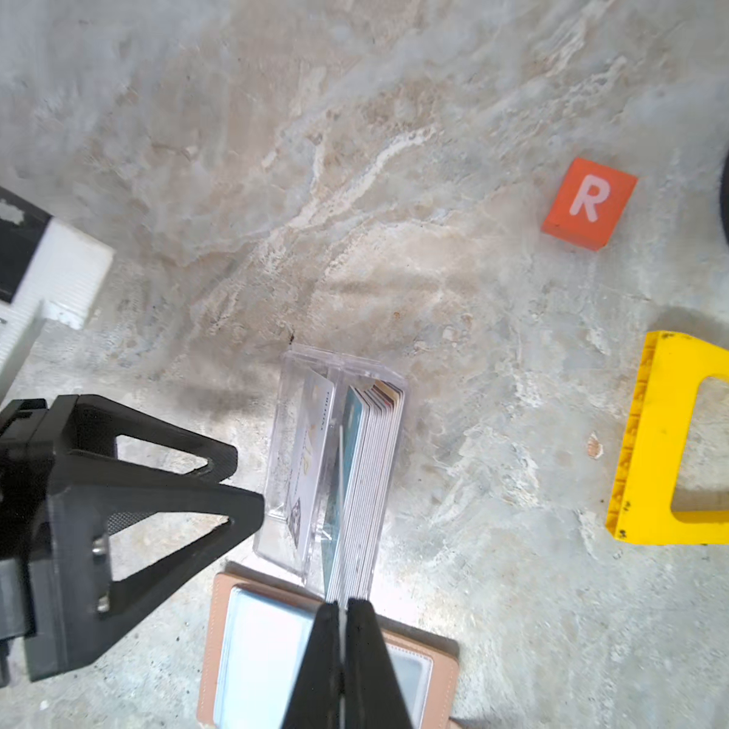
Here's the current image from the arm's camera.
The orange block width?
(A) 3.0 cm
(B) 1.4 cm
(A)
